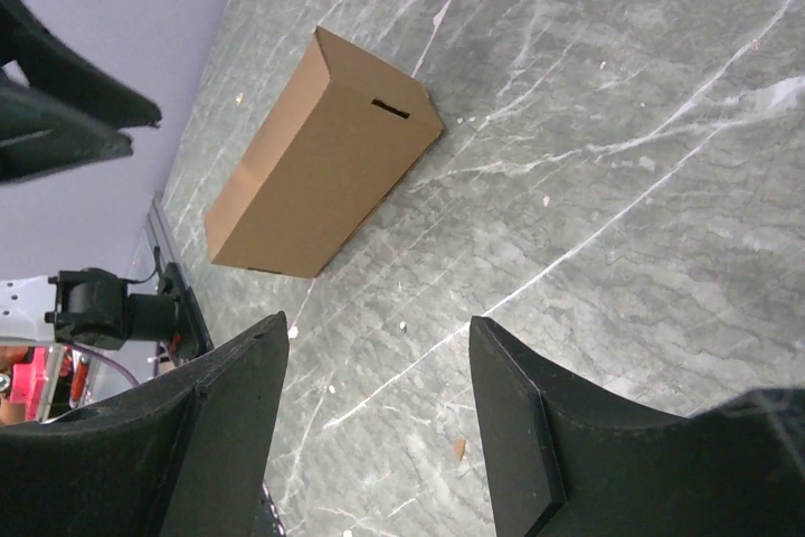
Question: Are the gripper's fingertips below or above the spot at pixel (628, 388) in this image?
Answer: above

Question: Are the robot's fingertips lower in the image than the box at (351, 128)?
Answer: yes

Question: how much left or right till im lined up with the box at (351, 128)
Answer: 24 millimeters left

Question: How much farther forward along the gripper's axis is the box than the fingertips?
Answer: ~178 millimeters

